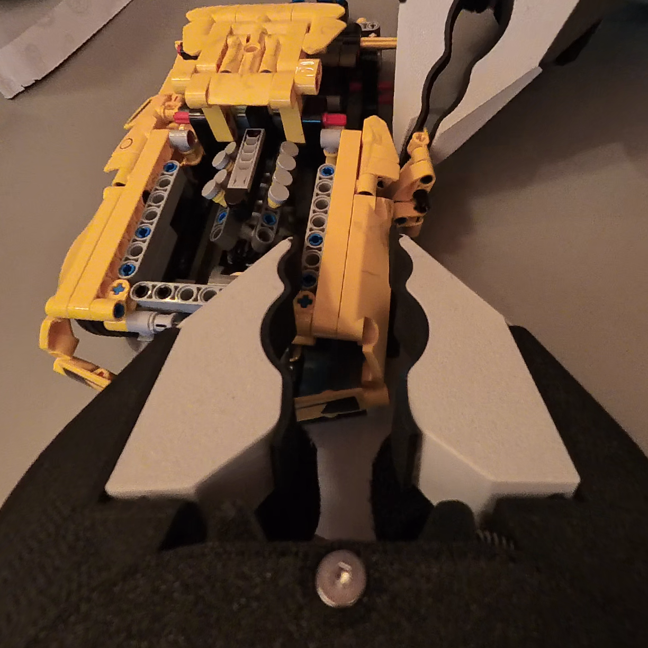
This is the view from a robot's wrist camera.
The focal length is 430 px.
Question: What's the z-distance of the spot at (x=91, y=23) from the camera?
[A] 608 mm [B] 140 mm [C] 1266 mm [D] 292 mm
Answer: D

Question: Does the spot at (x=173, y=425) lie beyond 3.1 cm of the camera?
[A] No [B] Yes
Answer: B

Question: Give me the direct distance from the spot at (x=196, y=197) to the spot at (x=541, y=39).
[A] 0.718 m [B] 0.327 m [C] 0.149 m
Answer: C

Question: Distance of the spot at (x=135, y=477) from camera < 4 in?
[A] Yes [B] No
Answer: A

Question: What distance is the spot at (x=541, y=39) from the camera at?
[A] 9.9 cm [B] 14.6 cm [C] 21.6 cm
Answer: B

